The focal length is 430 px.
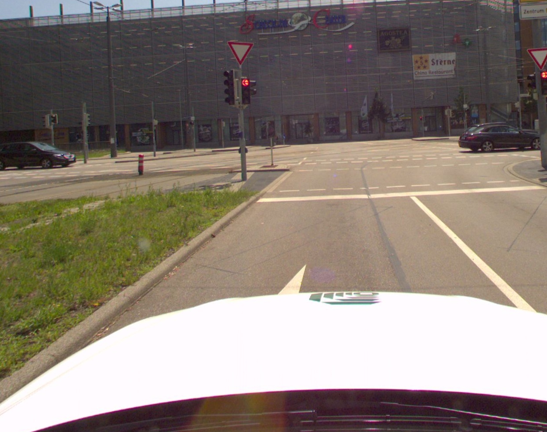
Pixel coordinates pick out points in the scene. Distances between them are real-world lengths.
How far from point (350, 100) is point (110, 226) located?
206 ft

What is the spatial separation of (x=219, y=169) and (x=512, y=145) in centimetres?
1478

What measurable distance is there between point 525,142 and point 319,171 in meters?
12.4

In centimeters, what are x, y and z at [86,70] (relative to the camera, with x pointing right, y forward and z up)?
(-3082, 7368, 2419)

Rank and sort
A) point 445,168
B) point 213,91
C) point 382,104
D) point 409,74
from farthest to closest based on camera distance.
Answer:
1. point 213,91
2. point 409,74
3. point 382,104
4. point 445,168

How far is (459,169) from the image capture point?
14.0 metres

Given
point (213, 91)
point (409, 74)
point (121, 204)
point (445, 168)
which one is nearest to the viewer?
point (121, 204)

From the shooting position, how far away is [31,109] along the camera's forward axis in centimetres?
7688

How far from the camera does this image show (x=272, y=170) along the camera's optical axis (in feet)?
53.4

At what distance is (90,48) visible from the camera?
7289 cm

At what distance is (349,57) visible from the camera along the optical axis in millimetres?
64456

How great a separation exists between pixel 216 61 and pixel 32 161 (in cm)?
4831

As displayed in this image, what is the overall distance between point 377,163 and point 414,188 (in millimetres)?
7500

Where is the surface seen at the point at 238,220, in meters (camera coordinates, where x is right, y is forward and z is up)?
(-0.56, 7.82, -0.05)

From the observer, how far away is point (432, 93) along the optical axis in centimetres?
5210

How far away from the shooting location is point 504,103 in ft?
206

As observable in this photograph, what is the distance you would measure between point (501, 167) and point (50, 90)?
7895 cm

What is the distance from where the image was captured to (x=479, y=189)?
970cm

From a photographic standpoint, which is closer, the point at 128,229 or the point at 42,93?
the point at 128,229

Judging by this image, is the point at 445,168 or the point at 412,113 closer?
the point at 445,168

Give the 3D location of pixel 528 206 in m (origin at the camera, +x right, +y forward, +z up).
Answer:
(4.77, 7.46, 0.12)

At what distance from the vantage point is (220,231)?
7.03 m

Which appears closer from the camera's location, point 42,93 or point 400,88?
point 400,88
